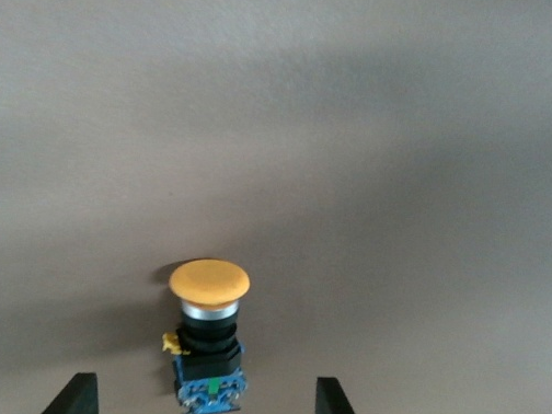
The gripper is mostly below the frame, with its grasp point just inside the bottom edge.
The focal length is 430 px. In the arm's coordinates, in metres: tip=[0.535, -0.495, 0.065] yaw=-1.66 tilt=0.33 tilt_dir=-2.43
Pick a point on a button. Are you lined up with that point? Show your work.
Button: at (209, 328)
Going straight down, the gripper lands at: (186, 335)
Gap right in the picture ≈ 0.011 m
Gap up in the picture ≈ 0.007 m
Picture right, in the arm's axes = (cos(yaw), sin(yaw)) = (cos(-1.66), sin(-1.66)) = (-0.089, -0.996)
Picture up, in the arm's axes = (-sin(yaw), cos(yaw)) = (0.996, -0.089)
Move = gap right · picture right + gap up · picture up = 0.011 · (-0.089, -0.996) + 0.007 · (0.996, -0.089) = (0.006, -0.012) m
Target = tip + move = (0.535, -0.495) + (0.006, -0.012) = (0.541, -0.507) m
Distance to move = √(0.006² + (-0.012)²) = 0.013 m
Lined up (within 0.02 m)? 0.013 < 0.02, so yes
